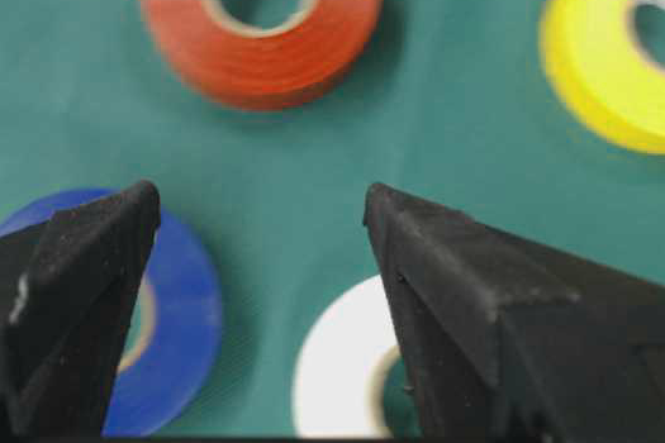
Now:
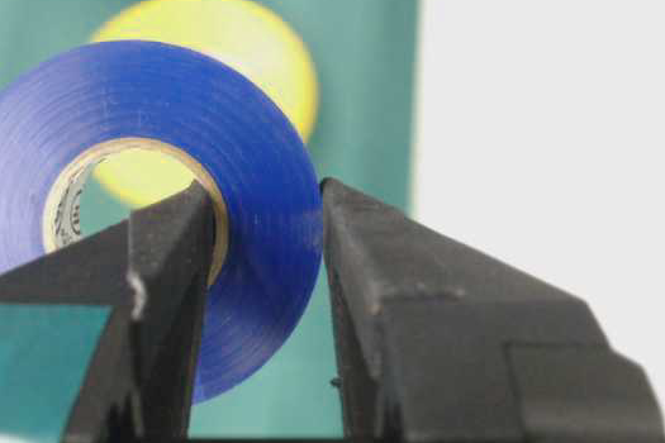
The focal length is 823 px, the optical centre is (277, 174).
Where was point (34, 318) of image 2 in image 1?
on the gripper
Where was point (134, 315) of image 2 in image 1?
on the gripper
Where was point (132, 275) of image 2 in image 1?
on the gripper
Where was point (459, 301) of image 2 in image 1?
on the gripper
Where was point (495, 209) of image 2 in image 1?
out of view
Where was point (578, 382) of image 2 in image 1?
on the gripper
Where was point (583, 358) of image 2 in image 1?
on the gripper
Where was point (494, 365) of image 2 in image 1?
on the gripper
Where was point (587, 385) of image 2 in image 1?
on the gripper
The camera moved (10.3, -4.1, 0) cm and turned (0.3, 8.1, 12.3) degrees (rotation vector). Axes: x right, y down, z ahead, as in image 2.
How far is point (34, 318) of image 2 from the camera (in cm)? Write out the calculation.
Same point in image 1: it moves with the camera, so can't triangulate
Depth by eye ≈ 8.5 cm
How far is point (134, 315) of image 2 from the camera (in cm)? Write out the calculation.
Same point in image 1: it moves with the camera, so can't triangulate
Depth by eye ≈ 9.2 cm
